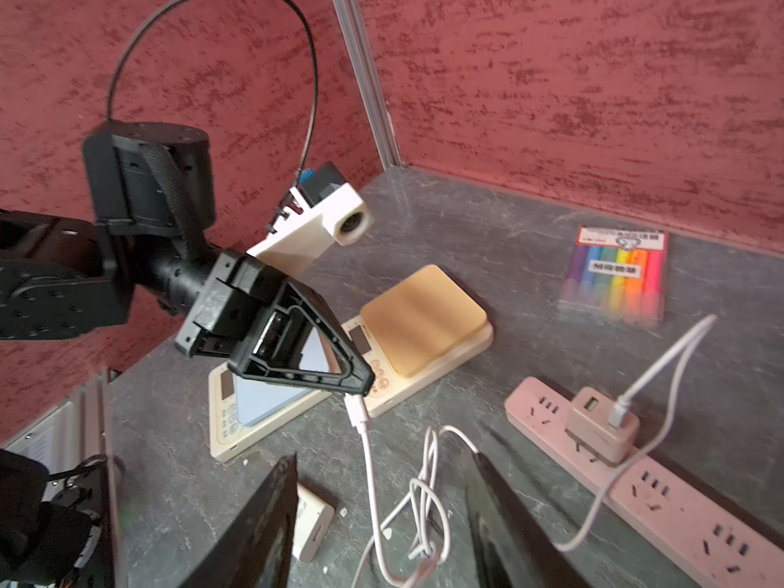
**Question:** Which way, up or down in its own camera frame, should the end effector shift to point directly at the pink power strip at (707, 542)? Answer in a sentence.
**Answer:** Seen from the hand camera, aiming at the pink power strip at (707, 542) calls for a shift down.

**Question:** How far must the jaws travel forward to reach the level of the connector at (609, 442), in millimetres? A rough figure will do. Answer in a sentence.
**Answer:** The gripper's remaining advance to be level with the connector at (609, 442) is 107 mm.

**Question:** How far is the connector at (609, 442) displaced sideways from the gripper fingers, in millimetres? A rough figure will do. Answer in a sentence.
**Answer:** The horizontal offset in the image from the tool tip to the connector at (609, 442) is 169 mm to the right.

**Question:** Relative to my fingertips, how far to the side is the pink power strip at (707, 542), in millimetres? A rough figure will do. Answer in a sentence.
**Answer:** Measured sideways from the fingers, the position of the pink power strip at (707, 542) is 219 mm to the right.

**Question:** would 100 mm of forward travel leave the gripper short of the pink power strip at (707, 542)
Reply YES or NO.
**Answer:** NO

